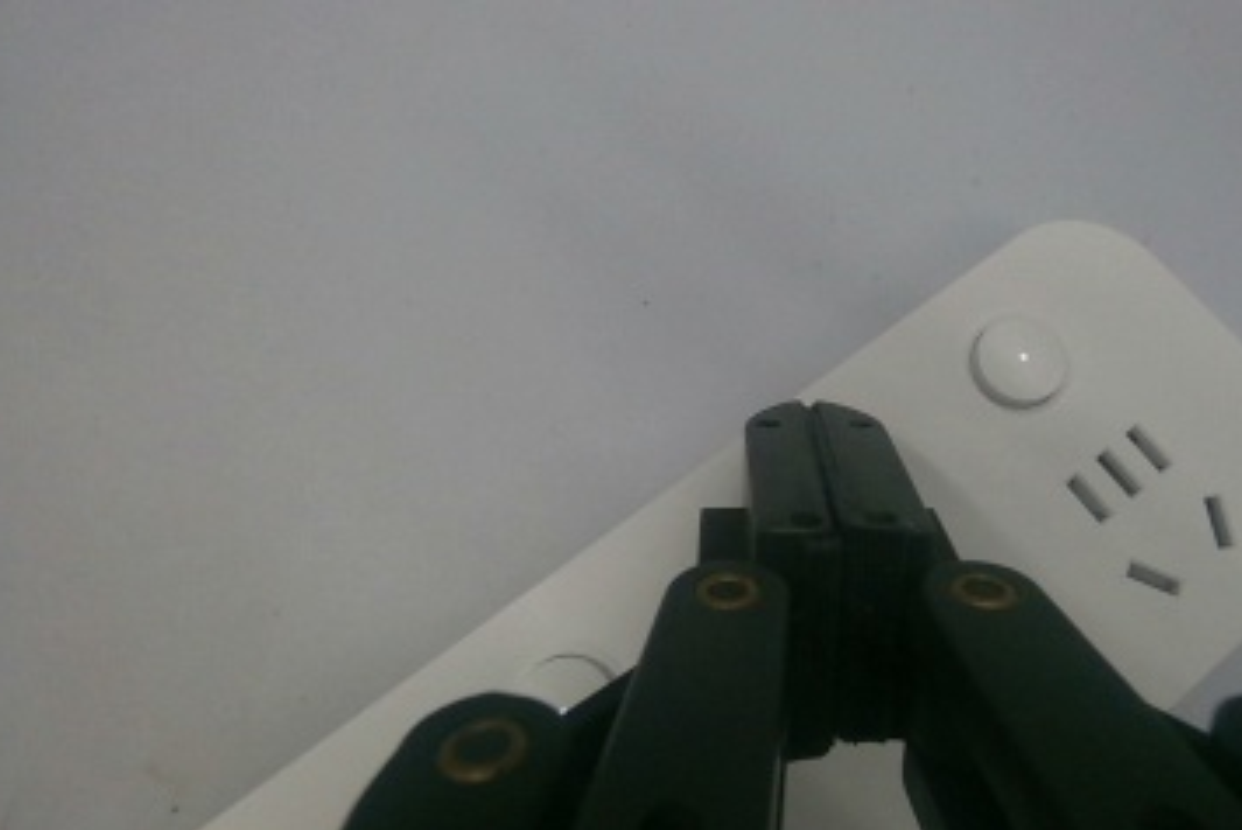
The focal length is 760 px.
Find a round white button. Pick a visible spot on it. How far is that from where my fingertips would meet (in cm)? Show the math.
Where the fingertips would meet: at (782, 478), depth ~ 11.2 cm
Round white button: at (1019, 358), depth ~ 11.1 cm
Forward = object depth - fingertip depth = 11.1 - 11.2 = -0.1 cm
Right of the fingertips ~ 3.5 cm
Down from the fingertips ~ -1.8 cm
Distance = sqrt(forward**2 + right**2 + down**2) = sqrt((-0.1)**2 + 3.5**2 + (-1.8)**2) = 3.9 cm
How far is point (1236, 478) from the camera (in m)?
0.110
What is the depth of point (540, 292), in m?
0.150
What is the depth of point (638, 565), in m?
0.105
